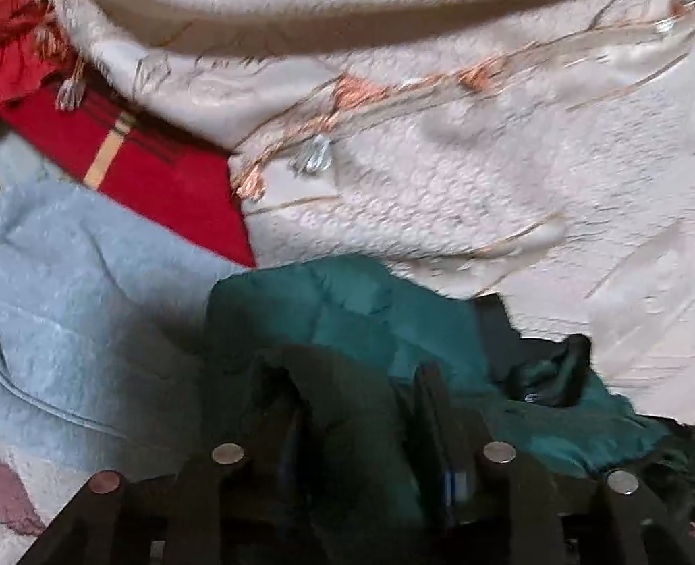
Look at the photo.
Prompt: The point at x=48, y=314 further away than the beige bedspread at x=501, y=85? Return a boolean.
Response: False

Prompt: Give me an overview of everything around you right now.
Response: A quilted dark teal garment lies in front of you, with your dark gripper parts along the bottom of the view. A light blue fabric is to its left, with a red fabric bearing a yellow stripe above that. A cream textured cover with tasselled trim fills the top and right.

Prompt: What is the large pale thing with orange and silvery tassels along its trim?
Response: It looks like a cream-coloured bedspread or similar textile cover.

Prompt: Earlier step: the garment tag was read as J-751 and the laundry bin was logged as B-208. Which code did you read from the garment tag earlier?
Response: The garment tag was read as J-751.

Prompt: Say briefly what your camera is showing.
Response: Your dark gripper is over a quilted teal garment that lies among other fabrics, including a pale tasselled cover.

